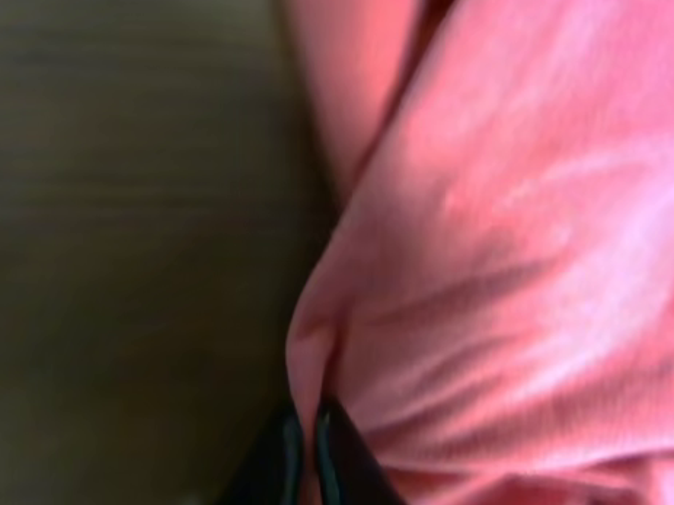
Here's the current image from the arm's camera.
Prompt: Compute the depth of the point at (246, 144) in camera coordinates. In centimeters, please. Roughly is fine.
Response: Approx. 10 cm

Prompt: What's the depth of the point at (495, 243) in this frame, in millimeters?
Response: Approx. 111 mm

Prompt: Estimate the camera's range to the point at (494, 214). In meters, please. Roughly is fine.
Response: Approx. 0.11 m

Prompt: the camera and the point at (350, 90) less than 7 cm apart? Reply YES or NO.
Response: NO

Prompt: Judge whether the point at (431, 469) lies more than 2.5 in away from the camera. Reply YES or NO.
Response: YES

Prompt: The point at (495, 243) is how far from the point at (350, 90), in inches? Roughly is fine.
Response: Approx. 2 in

